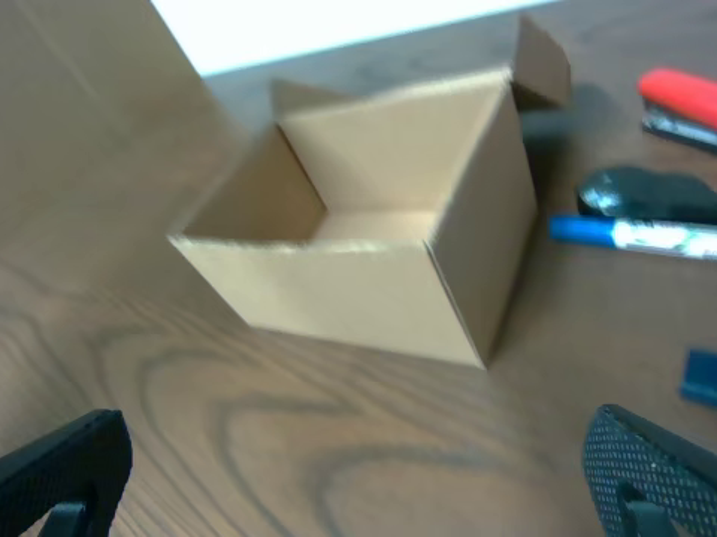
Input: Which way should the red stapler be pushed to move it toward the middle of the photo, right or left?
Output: left
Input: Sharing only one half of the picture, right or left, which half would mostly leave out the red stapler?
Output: left
